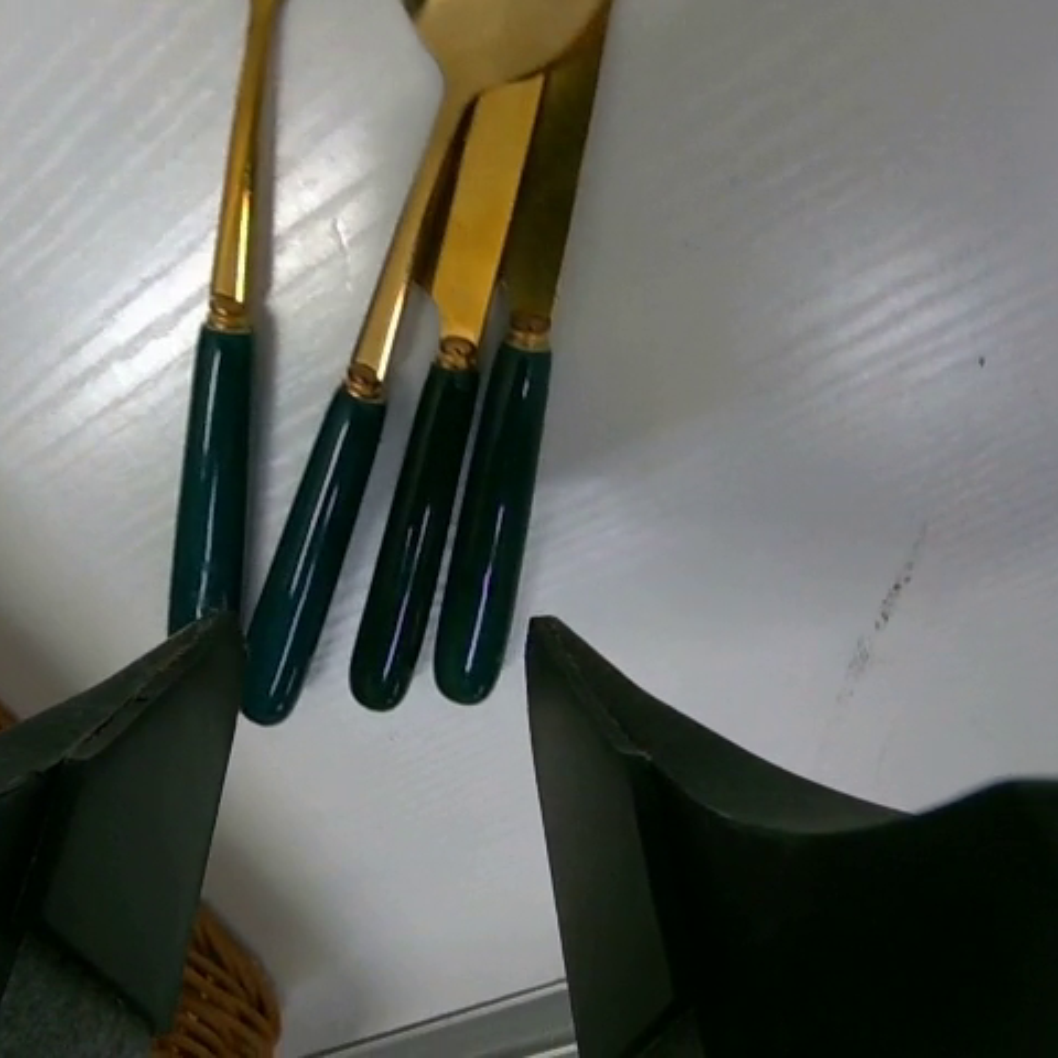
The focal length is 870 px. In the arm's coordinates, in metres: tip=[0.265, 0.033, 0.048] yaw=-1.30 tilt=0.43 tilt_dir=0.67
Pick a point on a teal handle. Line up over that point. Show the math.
Teal handle: pixel (298, 589)
Going straight down, the gripper lands at: (409, 556)
Offset right in the image ≈ -0.023 m
Offset up in the image ≈ -0.008 m
Image right, in the arm's axes = (cos(yaw), sin(yaw)) = (cos(-1.30), sin(-1.30)) = (0.267, -0.964)
Image up, in the arm's axes = (-sin(yaw), cos(yaw)) = (0.964, 0.267)
Move = offset right × image right + offset up × image up = -0.023 × (0.267, -0.964) + (-0.008) × (0.964, 0.267) = (-0.014, 0.020) m
Goal = tip + move = (0.265, 0.033) + (-0.014, 0.020) = (0.251, 0.053) m
Distance to move = √((-0.014)² + 0.020²) = 0.024 m
Already lined up (within 0.02 m)? 0.024 ≥ 0.02, so no
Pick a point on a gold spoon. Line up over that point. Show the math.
Gold spoon: pixel (486, 45)
Going straight down, the gripper lands at: (409, 556)
Offset right in the image ≈ 0.012 m
Offset up in the image ≈ 0.090 m
Image right, in the arm's axes = (cos(yaw), sin(yaw)) = (cos(-1.30), sin(-1.30)) = (0.267, -0.964)
Image up, in the arm's axes = (-sin(yaw), cos(yaw)) = (0.964, 0.267)
Move = offset right × image right + offset up × image up = 0.012 × (0.267, -0.964) + 0.090 × (0.964, 0.267) = (0.090, 0.012) m
Goal = tip + move = (0.265, 0.033) + (0.090, 0.012) = (0.355, 0.045) m
Distance to move = √(0.090² + 0.012²) = 0.091 m
Already lined up (within 0.02 m)? 0.091 ≥ 0.02, so no
